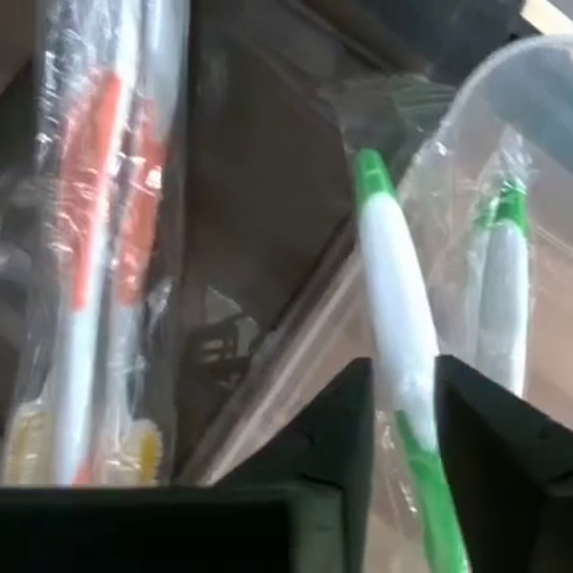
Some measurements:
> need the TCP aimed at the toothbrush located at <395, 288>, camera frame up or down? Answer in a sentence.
The answer is up.
